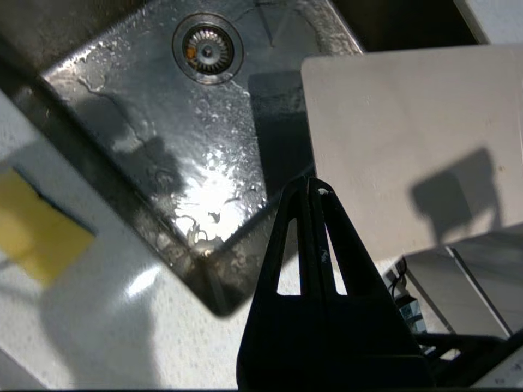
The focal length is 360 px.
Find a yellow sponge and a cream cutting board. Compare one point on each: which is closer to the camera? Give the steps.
Yellow sponge: at (23, 226), depth: about 30.7 cm
Cream cutting board: at (420, 142), depth: about 45.9 cm
Comparison: 30.7 < 45.9
Answer: yellow sponge
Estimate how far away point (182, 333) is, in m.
0.37
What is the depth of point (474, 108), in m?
0.49
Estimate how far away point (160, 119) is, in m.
0.57
